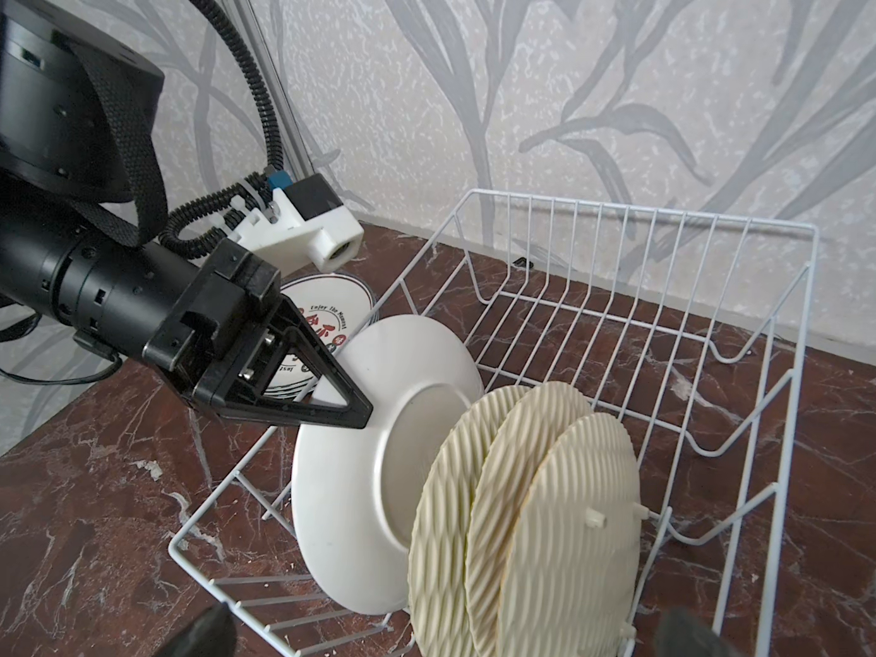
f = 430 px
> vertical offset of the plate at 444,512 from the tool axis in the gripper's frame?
0.069 m down
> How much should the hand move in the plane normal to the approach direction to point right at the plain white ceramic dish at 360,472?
0.050 m to the left and 0.071 m down
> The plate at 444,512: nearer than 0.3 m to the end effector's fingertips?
Yes
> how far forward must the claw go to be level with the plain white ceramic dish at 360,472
0.143 m
